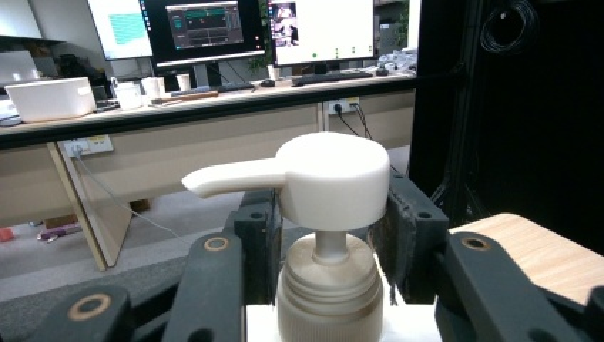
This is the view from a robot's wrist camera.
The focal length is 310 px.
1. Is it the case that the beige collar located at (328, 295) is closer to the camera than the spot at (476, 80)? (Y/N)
Y.
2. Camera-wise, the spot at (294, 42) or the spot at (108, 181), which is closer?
That's the spot at (108, 181).
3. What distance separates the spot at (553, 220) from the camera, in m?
It's about 1.09 m away.
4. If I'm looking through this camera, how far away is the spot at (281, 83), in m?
That's 1.65 m.
